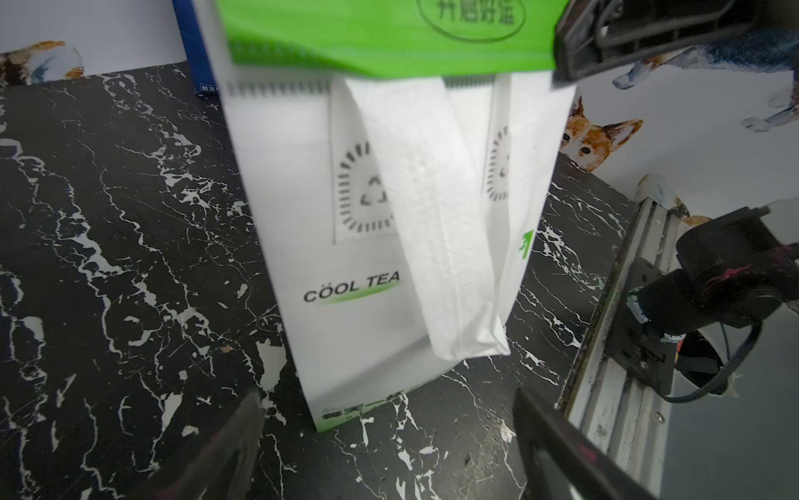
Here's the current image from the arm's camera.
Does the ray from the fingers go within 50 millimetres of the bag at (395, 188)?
no

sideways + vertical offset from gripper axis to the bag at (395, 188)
right: 0.1 centimetres, then up: 6.6 centimetres

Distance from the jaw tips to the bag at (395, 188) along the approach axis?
~1.2 centimetres

